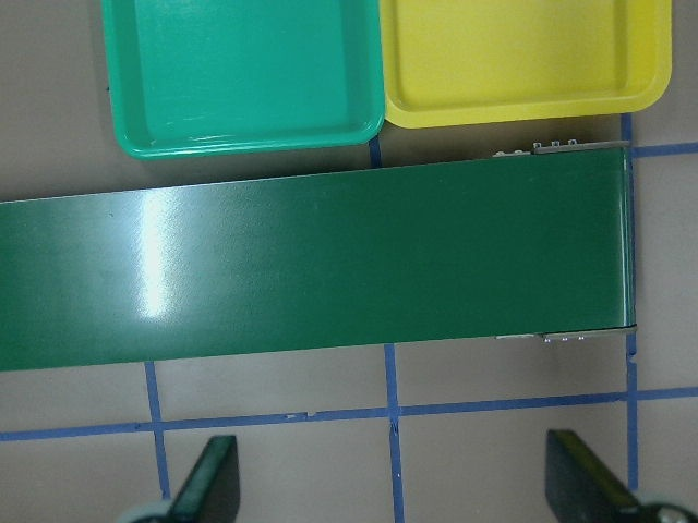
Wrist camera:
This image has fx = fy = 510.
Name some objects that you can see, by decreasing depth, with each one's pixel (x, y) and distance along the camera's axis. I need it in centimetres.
- green plastic tray: [187, 77]; 48.1 cm
- yellow plastic tray: [447, 62]; 47.2 cm

